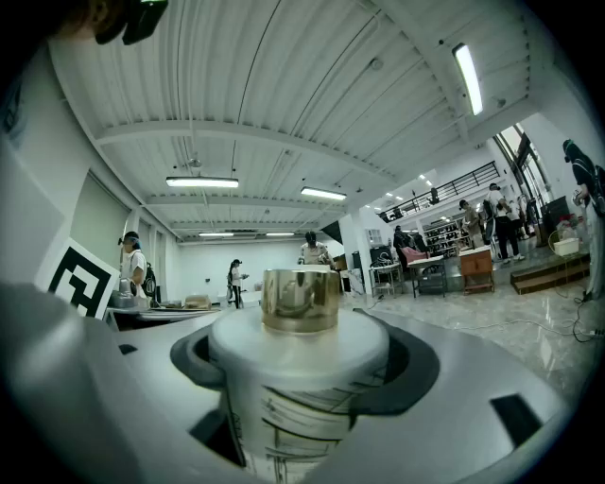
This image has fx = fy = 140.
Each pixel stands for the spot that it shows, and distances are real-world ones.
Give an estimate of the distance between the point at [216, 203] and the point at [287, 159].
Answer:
approx 6.2 feet
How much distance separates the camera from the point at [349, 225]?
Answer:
Close to 16.1 feet.
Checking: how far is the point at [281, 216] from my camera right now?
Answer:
I'd estimate 15.7 feet.
